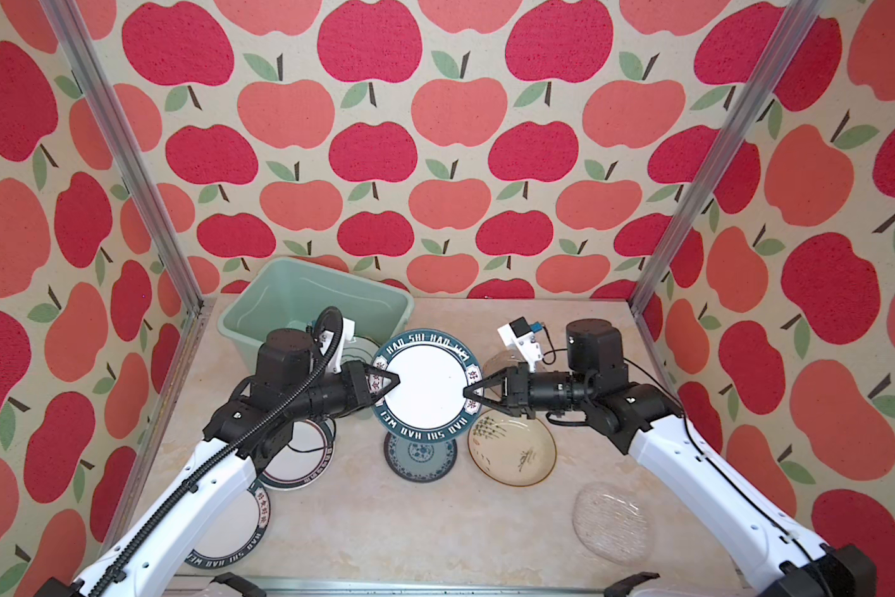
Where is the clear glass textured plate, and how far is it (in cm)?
(615, 523), 87.0 cm
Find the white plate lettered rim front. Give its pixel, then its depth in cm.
(244, 526), 84.6 cm
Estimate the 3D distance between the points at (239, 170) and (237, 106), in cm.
13.5
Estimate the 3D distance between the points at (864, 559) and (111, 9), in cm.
120.9
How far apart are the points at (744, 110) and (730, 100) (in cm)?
3.6
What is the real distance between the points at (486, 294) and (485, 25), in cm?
62.7
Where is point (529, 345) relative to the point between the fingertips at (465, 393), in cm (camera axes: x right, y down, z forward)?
9.5, -7.4, -1.8
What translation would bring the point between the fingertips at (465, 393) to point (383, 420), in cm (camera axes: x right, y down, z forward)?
-12.6, 3.5, -3.6
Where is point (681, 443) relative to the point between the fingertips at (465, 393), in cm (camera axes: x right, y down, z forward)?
20.5, 3.3, -20.8
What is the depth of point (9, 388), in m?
0.665
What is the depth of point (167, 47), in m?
0.813
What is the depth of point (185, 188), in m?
1.020
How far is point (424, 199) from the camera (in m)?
1.053
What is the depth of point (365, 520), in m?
0.874
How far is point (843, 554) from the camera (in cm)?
41.0
